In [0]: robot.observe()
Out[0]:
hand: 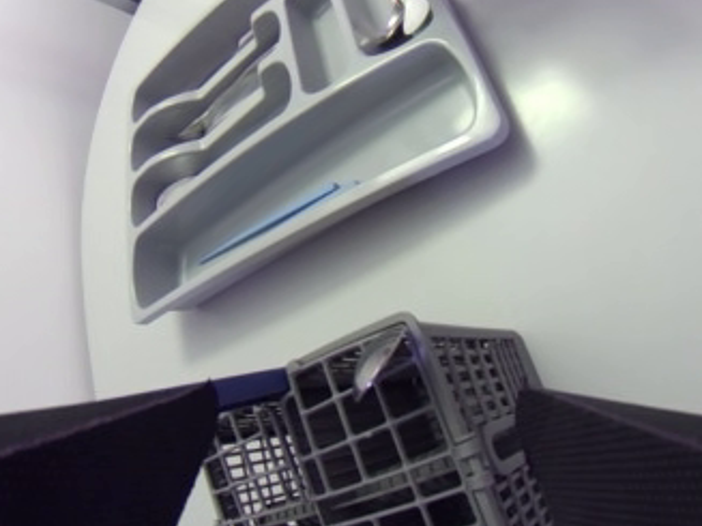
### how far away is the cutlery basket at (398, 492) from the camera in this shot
6.4 in

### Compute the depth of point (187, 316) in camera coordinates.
18.2 in

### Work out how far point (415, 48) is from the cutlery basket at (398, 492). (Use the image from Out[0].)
10.0 in

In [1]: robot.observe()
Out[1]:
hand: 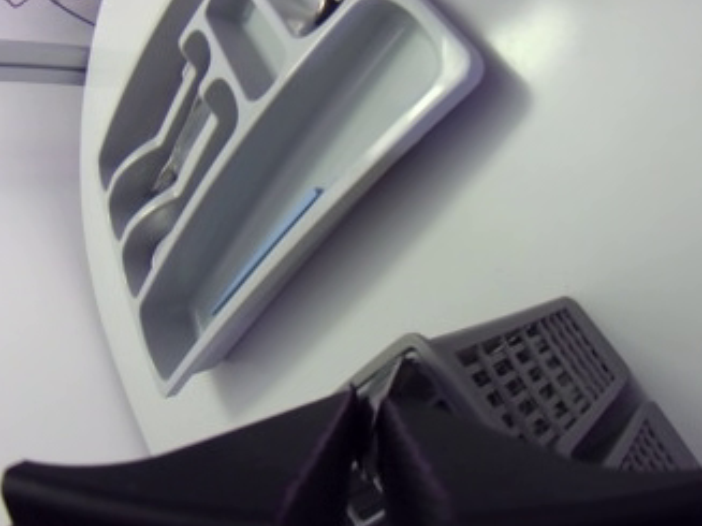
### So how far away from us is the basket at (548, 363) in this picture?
5.9 in

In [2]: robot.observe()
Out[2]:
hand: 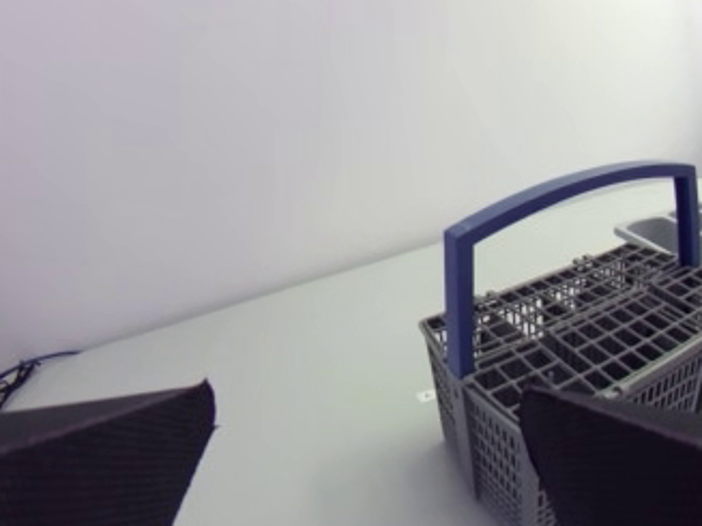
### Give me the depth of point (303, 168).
29.6 in

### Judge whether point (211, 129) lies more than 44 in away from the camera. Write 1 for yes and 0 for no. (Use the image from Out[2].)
0

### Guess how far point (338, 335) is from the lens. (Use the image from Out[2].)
23.9 in

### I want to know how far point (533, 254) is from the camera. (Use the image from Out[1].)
8.5 in

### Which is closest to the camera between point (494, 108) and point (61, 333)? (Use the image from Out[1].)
Point (494, 108)

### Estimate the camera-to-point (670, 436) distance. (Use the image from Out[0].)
2.0 in

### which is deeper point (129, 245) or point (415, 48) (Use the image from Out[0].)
Point (129, 245)

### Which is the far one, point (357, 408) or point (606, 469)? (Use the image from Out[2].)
Point (357, 408)

